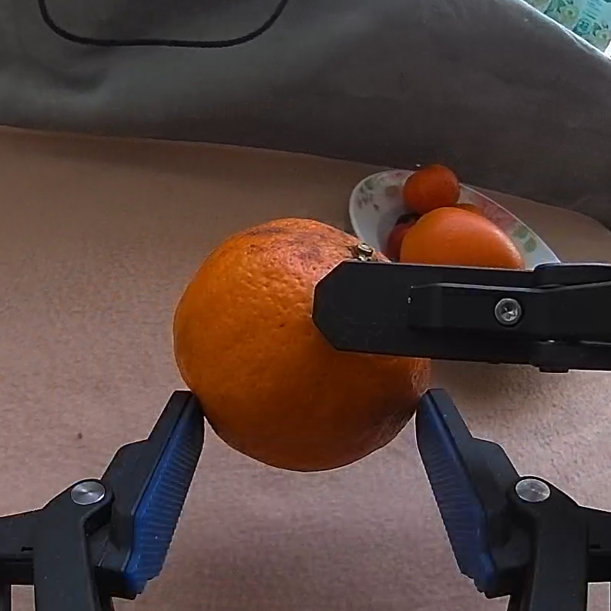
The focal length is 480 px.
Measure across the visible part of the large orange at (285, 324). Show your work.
Physical size ≈ 6.6 cm
Edge pixels: (247, 229), (344, 466)
Apparent size = sqrt((344 - 247)^2 + (466 - 229)^2) = 256 px
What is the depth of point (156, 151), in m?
0.309
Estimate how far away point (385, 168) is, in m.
0.379
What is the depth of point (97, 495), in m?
0.073
